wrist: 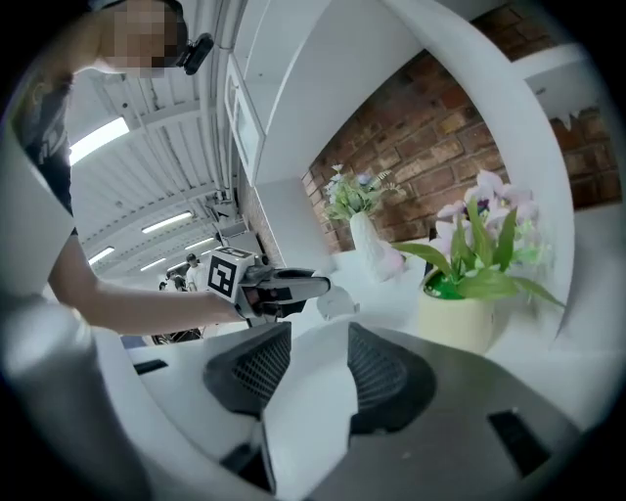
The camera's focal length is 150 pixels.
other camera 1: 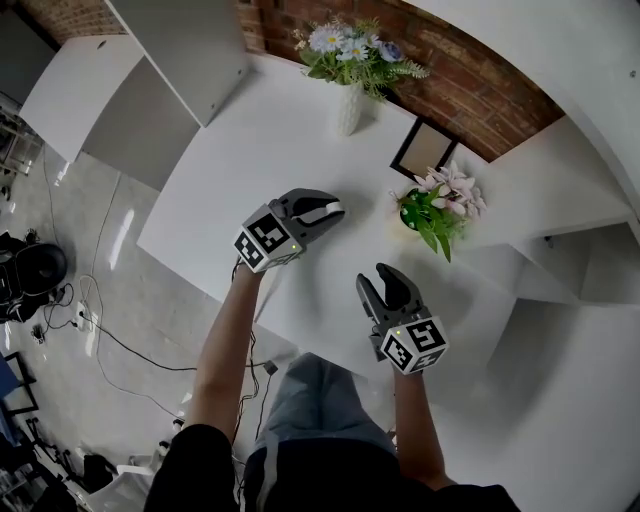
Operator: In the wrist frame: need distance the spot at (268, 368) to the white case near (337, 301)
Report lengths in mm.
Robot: 149
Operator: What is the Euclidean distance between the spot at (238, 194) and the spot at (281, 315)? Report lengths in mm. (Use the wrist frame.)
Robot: 3457
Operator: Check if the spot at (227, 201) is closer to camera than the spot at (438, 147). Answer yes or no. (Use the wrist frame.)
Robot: No
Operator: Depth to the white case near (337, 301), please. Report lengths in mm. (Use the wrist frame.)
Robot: 212
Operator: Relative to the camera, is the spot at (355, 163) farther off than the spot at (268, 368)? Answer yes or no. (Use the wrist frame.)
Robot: Yes
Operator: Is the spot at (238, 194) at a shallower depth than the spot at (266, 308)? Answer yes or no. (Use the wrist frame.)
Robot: No
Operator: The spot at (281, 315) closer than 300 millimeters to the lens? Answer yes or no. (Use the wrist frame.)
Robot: Yes
